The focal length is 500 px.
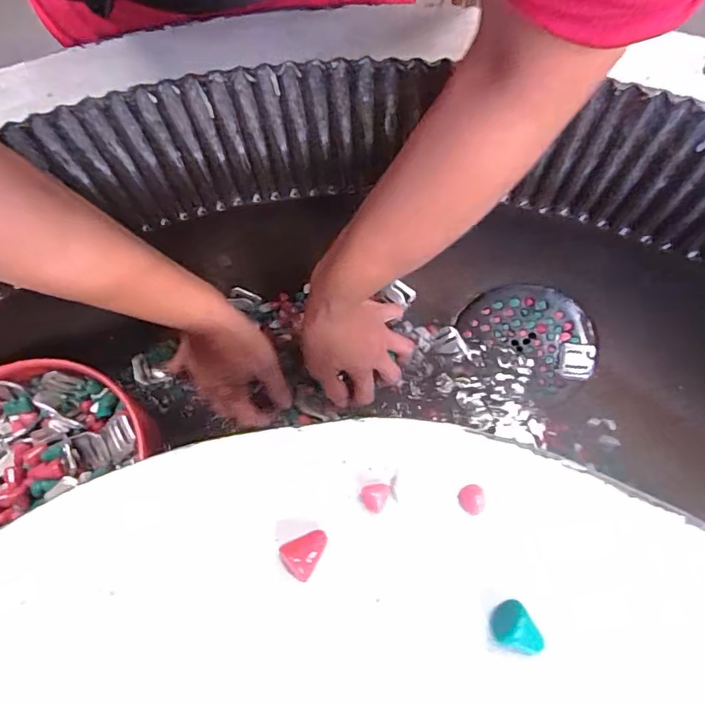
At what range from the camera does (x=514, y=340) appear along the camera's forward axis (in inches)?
18.85

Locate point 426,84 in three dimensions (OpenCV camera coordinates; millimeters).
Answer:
(44, -158, 292)

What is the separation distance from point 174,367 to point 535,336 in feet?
1.110

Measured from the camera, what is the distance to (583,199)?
34.9 centimetres

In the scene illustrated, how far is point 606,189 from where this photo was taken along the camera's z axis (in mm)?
333

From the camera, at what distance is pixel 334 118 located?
1.055 feet

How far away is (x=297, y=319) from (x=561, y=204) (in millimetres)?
251

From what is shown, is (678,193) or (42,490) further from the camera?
(42,490)

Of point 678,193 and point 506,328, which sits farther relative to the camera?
point 506,328

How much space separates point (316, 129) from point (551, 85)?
180mm

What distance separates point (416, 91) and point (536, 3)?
0.144 metres

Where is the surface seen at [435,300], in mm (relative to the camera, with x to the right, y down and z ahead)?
(82, -51, 487)

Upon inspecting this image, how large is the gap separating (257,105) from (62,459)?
280 millimetres

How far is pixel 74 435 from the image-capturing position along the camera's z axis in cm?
38.2

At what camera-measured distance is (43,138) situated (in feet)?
0.949

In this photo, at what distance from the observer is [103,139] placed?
1.001ft

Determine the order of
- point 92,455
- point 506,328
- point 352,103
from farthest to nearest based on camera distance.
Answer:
1. point 506,328
2. point 92,455
3. point 352,103

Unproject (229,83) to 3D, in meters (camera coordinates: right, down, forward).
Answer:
(-0.072, -0.158, 0.291)

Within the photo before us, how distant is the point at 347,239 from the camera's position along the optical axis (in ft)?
1.109

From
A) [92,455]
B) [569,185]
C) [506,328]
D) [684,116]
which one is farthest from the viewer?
[506,328]

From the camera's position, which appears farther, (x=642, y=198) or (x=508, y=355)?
(x=508, y=355)

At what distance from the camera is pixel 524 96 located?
7.72 inches

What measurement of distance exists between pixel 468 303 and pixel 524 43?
30.4 centimetres
